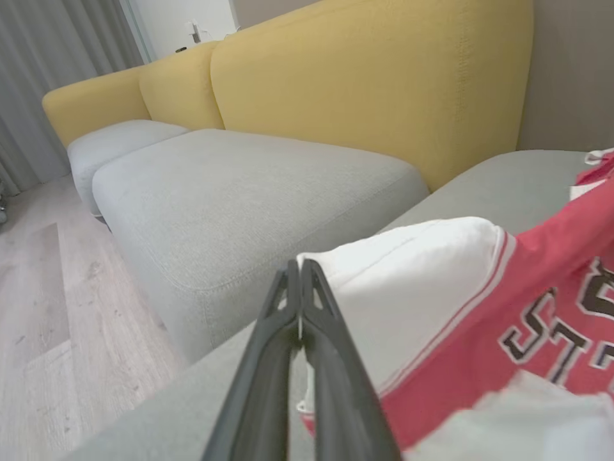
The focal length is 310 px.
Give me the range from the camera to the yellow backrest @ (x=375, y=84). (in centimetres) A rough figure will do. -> 72
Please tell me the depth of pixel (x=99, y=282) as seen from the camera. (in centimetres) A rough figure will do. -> 112
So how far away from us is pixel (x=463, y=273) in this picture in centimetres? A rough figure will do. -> 15
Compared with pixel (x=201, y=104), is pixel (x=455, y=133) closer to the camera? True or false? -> True
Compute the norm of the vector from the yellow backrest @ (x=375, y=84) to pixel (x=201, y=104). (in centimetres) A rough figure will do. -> 103
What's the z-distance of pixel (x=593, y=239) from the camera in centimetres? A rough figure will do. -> 20
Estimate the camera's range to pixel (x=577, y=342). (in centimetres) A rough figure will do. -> 21
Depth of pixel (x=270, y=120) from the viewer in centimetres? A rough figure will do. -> 111
